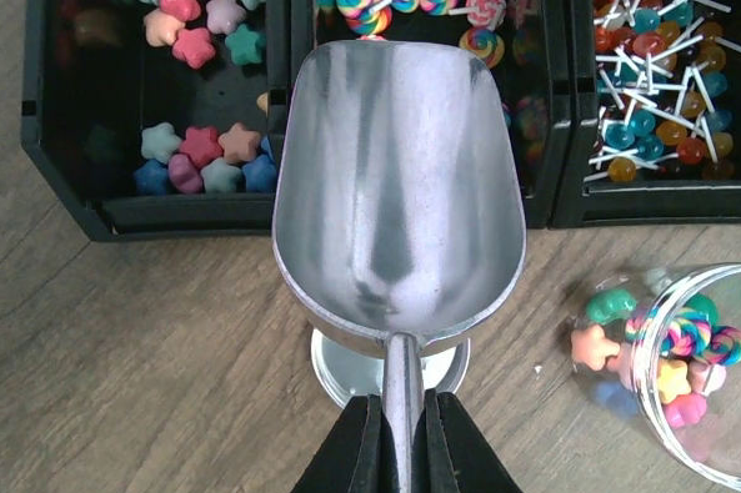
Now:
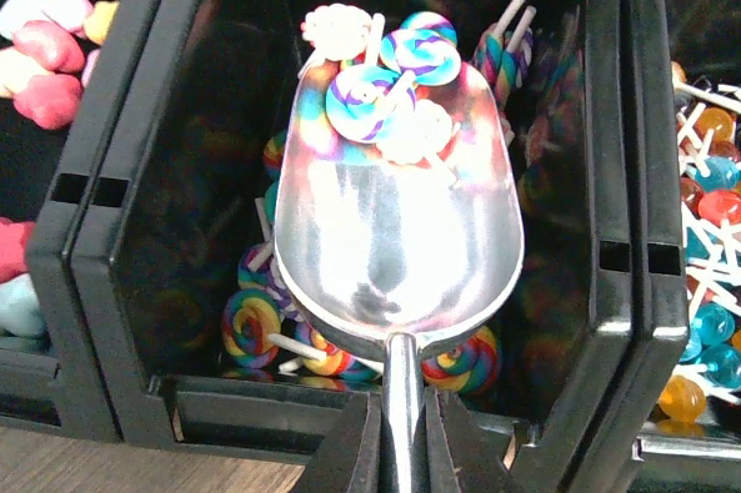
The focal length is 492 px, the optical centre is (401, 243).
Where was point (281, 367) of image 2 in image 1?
hidden
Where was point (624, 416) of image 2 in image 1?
[574, 172]
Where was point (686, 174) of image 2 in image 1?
[625, 24]
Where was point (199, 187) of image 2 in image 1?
hidden
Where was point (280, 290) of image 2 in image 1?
hidden
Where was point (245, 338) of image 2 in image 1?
hidden
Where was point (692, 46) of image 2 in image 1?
out of view
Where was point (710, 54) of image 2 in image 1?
out of view
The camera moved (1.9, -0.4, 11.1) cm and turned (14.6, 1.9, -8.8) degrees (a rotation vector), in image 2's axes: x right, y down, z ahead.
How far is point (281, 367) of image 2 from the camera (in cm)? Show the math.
Match in image 1: hidden, so can't triangulate
Depth ≈ 15.9 cm
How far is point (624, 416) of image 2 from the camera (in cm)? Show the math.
Match in image 1: (574, 172)
Lens distortion: small
With the camera's turn undone = (574, 172) rotated by (-14.6, -1.9, 8.8) degrees = (555, 324)
Disparity in y = 324 − 416 = -92 px
Pixels from centre = 324 − 243 = 81 px
Depth = (focal length × move down − pixels from centre × move ahead) ÷ disparity = (492 × (-0.4) − 81 × 11.1) ÷ (-92) = (-196.8 − 899.1) ÷ (-92) = -1095.9 ÷ (-92) = 11.9 cm
